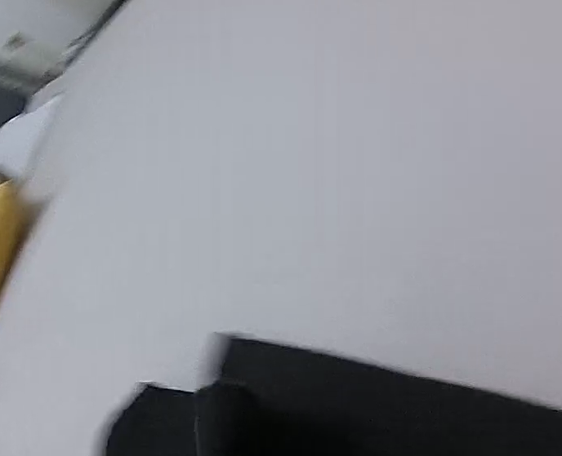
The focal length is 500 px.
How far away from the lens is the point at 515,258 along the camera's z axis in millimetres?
168

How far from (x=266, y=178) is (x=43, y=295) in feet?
1.425

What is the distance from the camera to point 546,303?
152 mm

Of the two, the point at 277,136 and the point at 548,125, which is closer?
the point at 548,125

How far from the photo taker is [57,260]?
2.065 feet

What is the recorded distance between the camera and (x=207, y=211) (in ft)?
1.175

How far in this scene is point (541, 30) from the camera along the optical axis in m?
0.206

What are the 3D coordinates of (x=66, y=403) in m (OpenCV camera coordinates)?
(-0.193, 0.153, 0.405)

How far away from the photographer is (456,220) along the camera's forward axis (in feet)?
0.644

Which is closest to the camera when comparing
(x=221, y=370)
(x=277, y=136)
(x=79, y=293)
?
(x=221, y=370)

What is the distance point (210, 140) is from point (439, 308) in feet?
0.893

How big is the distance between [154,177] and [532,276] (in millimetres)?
376

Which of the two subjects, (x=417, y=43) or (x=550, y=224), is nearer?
(x=550, y=224)

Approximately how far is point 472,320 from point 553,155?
7.2 centimetres

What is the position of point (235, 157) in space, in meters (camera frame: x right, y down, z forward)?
(-0.031, -0.052, 0.362)

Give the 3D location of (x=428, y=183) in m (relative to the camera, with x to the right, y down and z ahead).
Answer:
(0.064, -0.021, 0.217)

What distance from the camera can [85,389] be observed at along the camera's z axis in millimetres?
388

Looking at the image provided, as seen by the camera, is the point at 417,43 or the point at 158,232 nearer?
the point at 417,43

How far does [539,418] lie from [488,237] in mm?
71

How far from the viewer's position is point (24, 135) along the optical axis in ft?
5.341

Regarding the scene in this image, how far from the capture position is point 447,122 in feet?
0.733

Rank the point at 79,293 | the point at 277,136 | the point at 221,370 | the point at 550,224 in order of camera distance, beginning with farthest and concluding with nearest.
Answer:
the point at 79,293
the point at 277,136
the point at 221,370
the point at 550,224

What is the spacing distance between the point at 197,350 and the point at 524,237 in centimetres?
19.6
